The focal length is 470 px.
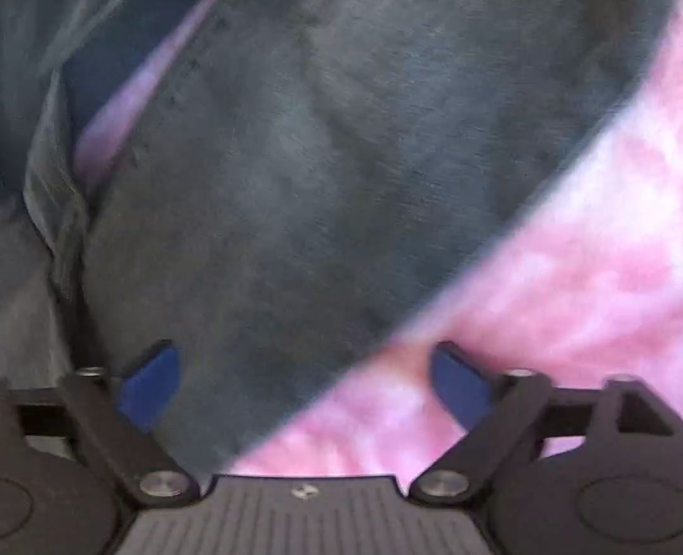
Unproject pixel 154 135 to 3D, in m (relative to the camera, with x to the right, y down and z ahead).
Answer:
(-0.085, -0.064, 0.196)

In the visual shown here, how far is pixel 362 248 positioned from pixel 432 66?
0.206 feet

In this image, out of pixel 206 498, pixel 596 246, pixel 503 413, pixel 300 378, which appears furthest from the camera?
pixel 300 378

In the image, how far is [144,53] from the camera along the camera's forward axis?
20.5 cm

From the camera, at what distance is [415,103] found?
14.0 cm

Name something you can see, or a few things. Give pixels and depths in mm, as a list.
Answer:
- pink floral bedspread (663, 271): 105 mm

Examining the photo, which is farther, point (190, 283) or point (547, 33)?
point (190, 283)

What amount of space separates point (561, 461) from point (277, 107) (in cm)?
14.6

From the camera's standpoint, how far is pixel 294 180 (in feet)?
0.52

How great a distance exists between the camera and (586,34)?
115mm

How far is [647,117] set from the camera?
108mm

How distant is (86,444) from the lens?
0.241ft

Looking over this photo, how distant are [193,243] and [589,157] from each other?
0.482 feet

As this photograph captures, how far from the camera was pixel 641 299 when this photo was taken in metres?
0.11

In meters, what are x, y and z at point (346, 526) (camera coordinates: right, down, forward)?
(0.001, 0.033, 0.056)

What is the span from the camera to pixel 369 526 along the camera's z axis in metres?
0.06

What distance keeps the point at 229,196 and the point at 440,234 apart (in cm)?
8.1

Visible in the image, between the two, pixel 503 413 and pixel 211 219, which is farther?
pixel 211 219
